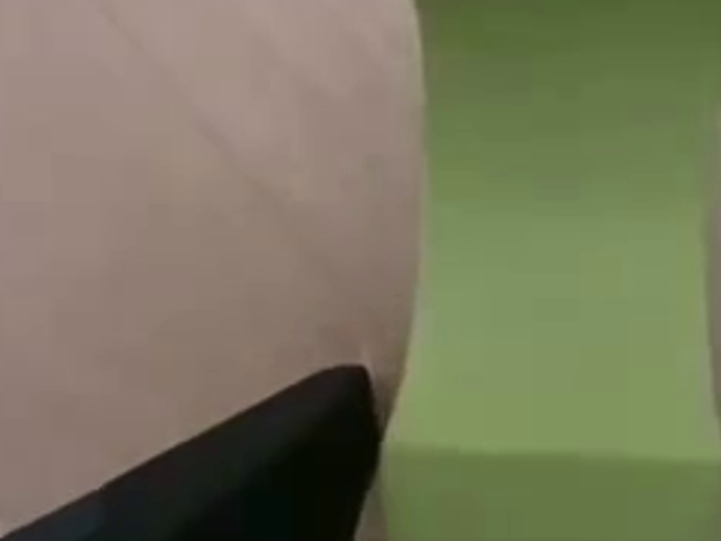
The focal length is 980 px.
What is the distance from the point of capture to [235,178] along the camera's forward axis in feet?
0.362

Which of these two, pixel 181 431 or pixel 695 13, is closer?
pixel 695 13

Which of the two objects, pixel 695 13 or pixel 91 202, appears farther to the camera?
pixel 91 202

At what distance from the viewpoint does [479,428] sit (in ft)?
0.273

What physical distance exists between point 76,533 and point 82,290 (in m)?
0.044

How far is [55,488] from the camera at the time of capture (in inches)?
4.49

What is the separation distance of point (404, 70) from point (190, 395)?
0.042 m

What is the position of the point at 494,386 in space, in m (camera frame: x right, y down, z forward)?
(0.012, 0.010, 0.084)

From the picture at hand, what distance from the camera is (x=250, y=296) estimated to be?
11.0 cm

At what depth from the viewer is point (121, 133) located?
0.113 meters

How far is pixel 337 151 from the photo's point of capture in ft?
0.354

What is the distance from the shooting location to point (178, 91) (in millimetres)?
112

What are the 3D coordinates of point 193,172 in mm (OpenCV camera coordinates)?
(-17, -11, 111)

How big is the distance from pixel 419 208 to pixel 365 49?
19mm

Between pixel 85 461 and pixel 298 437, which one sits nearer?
pixel 298 437

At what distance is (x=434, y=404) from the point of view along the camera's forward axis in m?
0.085

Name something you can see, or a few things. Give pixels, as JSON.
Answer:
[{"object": "small lime green rectangular block", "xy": [563, 214]}]

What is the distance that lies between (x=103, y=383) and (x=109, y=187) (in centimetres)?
2.1
